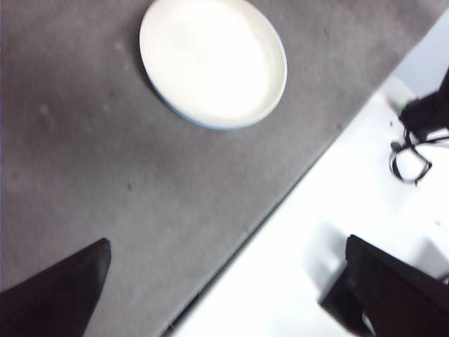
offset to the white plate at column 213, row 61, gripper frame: 2 centimetres to the left, 6 centimetres up, 36 centimetres forward
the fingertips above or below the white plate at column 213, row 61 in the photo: below
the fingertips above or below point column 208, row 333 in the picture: above
